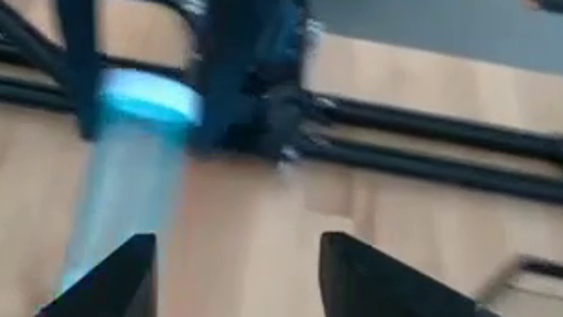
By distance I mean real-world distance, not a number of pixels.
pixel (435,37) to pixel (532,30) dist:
405 millimeters
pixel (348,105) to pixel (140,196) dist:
506 millimeters
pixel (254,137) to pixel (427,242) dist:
186 millimeters
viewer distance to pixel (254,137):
577 millimeters
